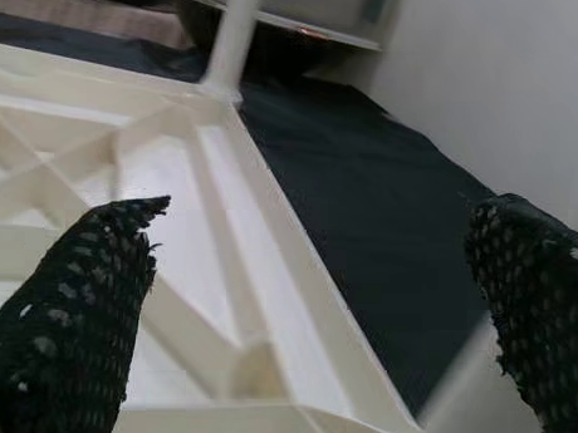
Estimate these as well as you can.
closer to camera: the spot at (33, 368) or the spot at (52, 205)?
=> spot at (33, 368)
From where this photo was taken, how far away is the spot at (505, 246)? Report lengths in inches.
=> 3.5
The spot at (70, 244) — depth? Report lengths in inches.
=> 3.0
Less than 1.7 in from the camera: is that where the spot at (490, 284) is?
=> no
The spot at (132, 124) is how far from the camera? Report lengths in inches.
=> 15.8
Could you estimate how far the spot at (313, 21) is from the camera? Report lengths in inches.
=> 33.0
